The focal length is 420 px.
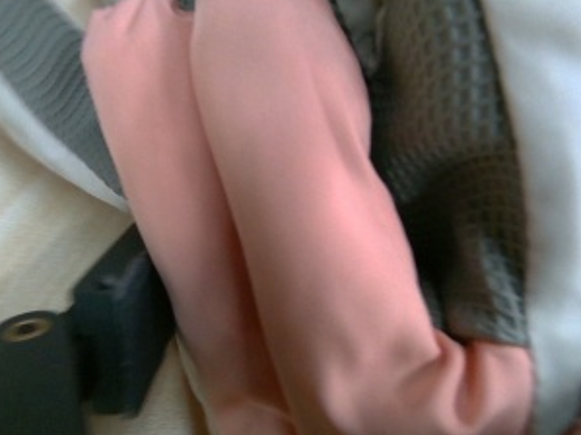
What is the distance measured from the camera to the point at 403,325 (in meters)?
0.061

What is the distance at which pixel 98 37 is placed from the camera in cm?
6.9

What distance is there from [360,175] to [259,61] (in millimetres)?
22

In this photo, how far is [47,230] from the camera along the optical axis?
0.315 feet

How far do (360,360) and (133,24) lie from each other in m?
0.065

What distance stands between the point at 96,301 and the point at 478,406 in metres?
0.059

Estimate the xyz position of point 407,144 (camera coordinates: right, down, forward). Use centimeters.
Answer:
(1.9, -1.2, 6.7)

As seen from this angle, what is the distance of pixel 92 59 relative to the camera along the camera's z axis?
6.9 centimetres

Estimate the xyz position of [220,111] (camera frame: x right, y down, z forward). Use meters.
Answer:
(-0.010, -0.016, 0.062)

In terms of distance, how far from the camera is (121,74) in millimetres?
68

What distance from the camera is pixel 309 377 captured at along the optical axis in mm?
64

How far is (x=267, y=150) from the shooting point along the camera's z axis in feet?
0.199

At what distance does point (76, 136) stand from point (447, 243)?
0.073m

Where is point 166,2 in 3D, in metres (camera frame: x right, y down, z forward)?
(-0.021, -0.036, 0.070)

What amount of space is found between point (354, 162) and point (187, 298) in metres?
0.037

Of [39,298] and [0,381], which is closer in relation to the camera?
[0,381]

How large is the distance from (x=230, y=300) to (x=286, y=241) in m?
0.018

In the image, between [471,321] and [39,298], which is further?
[39,298]

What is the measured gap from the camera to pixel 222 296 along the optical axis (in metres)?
0.073

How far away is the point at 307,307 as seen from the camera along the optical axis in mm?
62
